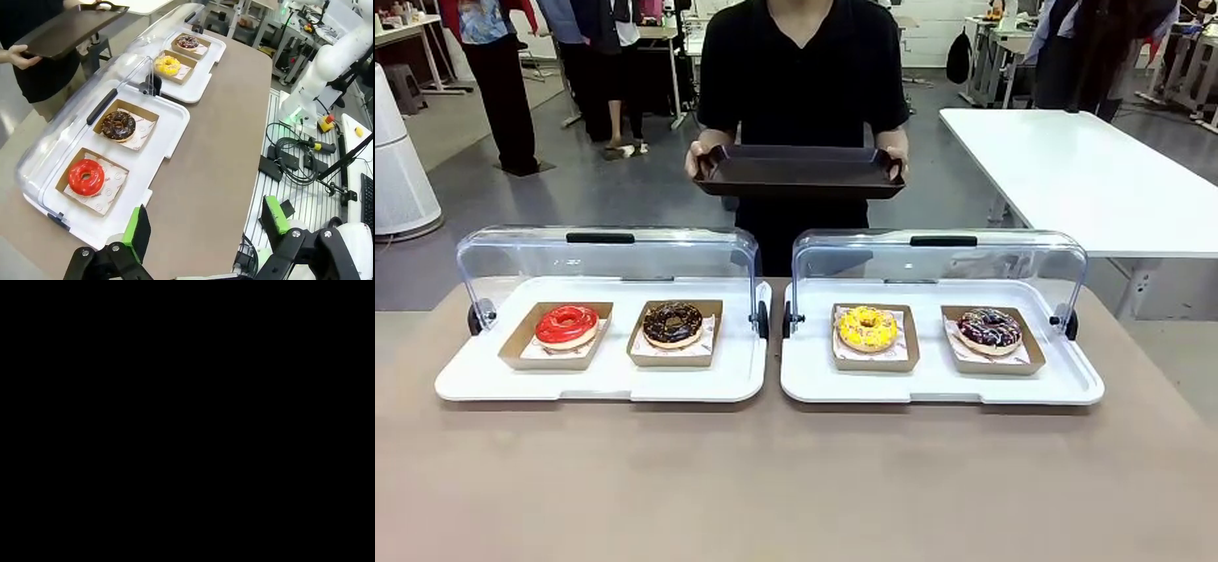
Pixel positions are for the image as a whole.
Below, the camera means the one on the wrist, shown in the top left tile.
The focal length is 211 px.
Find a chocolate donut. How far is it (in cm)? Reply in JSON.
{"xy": [119, 126], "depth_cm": 54.7}
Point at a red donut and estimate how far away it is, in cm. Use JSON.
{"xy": [86, 177], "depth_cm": 46.1}
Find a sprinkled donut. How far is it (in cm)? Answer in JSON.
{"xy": [187, 41], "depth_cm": 81.9}
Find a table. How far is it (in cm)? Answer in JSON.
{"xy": [221, 146], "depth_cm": 61.4}
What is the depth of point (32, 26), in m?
0.488
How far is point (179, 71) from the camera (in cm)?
74.5
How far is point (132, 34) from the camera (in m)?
2.282
